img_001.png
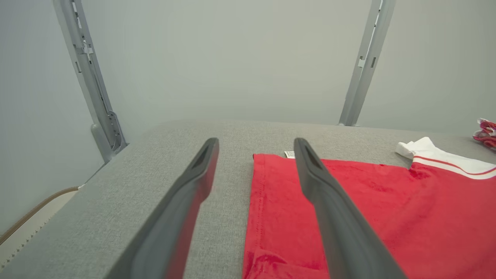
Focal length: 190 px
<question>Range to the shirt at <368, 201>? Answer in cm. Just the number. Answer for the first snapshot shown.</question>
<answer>24.7</answer>
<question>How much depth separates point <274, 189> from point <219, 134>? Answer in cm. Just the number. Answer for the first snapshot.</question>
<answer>15.1</answer>
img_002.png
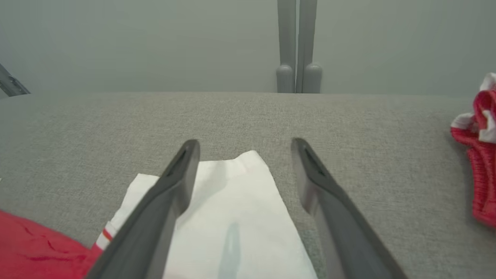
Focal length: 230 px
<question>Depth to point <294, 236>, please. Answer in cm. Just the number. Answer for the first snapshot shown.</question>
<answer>20.6</answer>
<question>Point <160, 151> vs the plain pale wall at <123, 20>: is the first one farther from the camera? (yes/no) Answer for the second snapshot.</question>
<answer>no</answer>
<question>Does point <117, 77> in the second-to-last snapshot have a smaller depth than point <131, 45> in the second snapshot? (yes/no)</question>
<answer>no</answer>
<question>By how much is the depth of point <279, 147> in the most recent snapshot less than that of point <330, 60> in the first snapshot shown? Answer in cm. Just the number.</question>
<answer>42.9</answer>
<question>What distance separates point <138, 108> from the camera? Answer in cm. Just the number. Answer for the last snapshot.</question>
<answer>30.7</answer>
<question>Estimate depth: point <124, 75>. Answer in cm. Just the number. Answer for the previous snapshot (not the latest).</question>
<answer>71.2</answer>
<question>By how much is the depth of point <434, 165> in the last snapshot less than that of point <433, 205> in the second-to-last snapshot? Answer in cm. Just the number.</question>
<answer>4.5</answer>
